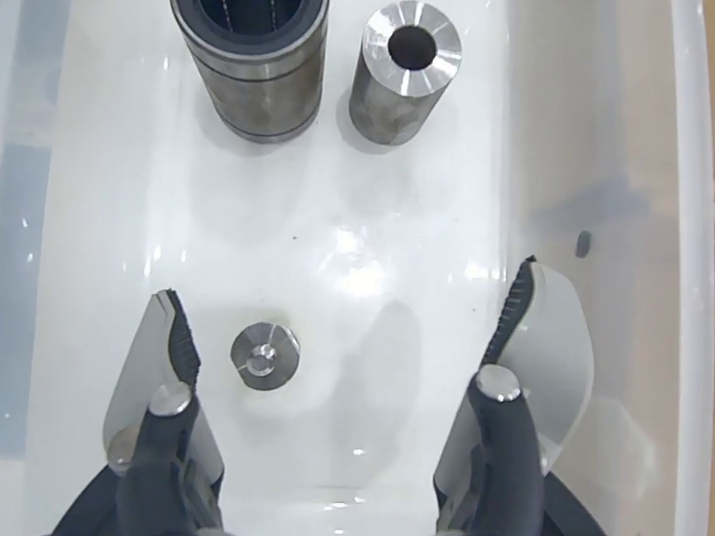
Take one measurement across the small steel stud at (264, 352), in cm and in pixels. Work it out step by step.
Actual span ~ 2.9 cm
Endpoints: (249, 324), (282, 385)
Span in the image = sqrt((282 - 249)**2 + (385 - 324)**2) = 69 px
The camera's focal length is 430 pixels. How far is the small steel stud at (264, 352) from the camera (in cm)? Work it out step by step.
Depth = focal length * actual span / span in the image = 430 * 2.9 / 69 = 18.1 cm
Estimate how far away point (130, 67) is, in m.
0.20
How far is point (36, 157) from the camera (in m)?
0.12
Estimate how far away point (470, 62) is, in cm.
20.9
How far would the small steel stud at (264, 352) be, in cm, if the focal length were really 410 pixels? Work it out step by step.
Depth = focal length * actual span / span in the image = 410 * 2.9 / 69 = 17.2 cm
